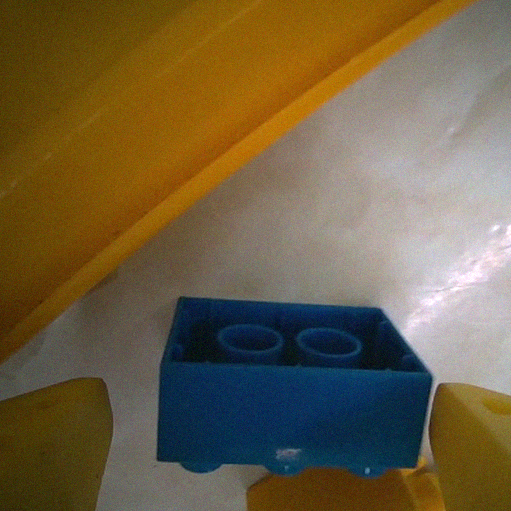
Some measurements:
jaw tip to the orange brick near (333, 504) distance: 1.2 inches
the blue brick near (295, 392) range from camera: 3.4 inches
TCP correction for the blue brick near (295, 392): 0.2 inches right; 0.3 inches up
